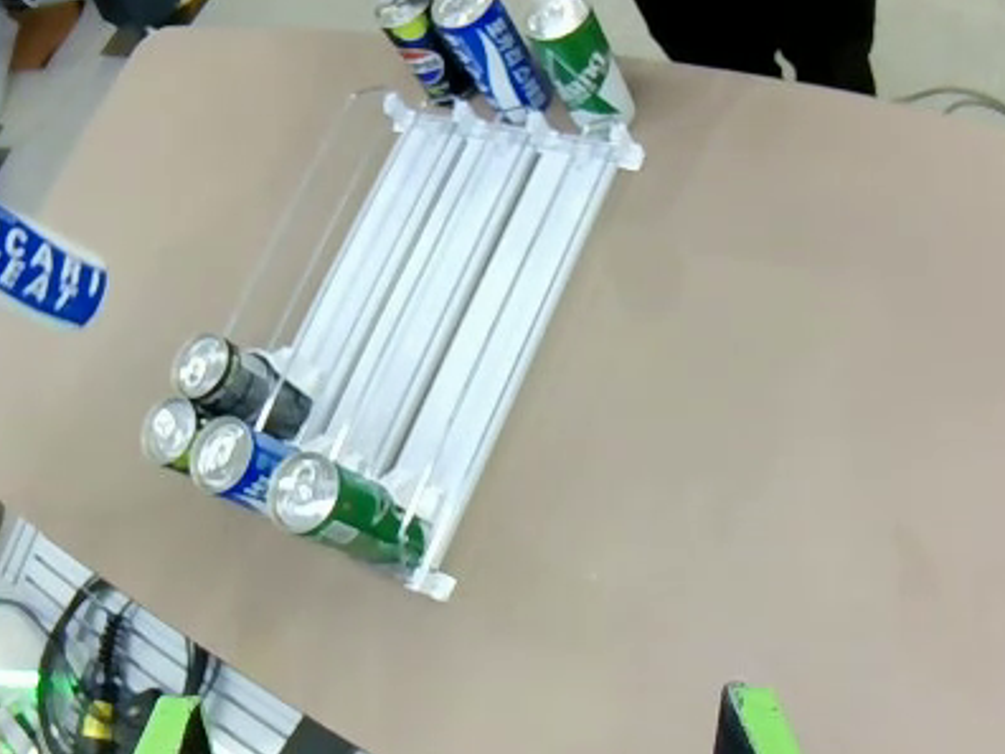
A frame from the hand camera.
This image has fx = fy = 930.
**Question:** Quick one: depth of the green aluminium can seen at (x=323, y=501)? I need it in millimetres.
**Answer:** 547

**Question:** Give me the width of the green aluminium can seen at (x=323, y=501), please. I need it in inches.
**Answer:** 1.8

